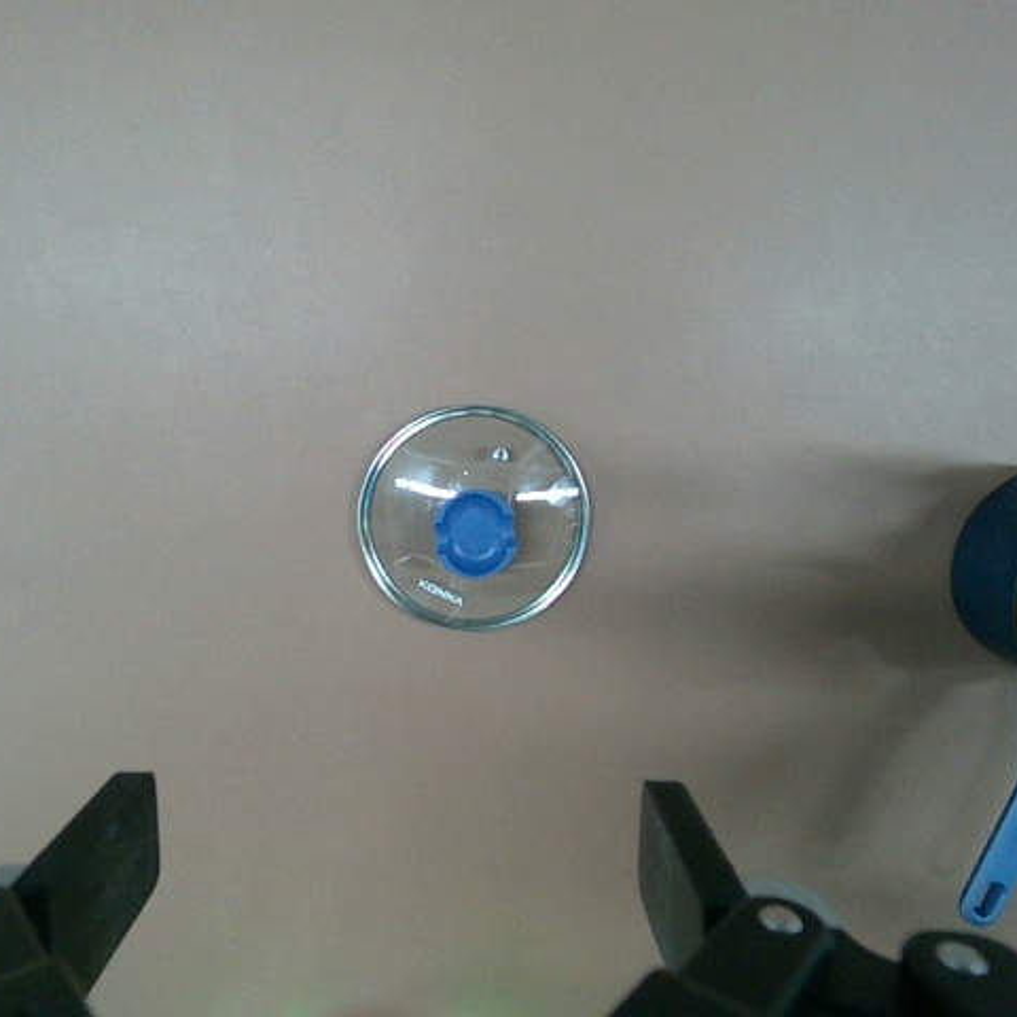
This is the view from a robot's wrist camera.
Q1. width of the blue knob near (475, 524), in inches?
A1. Roughly 2.0in.

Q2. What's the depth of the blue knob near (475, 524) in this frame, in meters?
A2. Roughly 0.558m from the viewpoint.

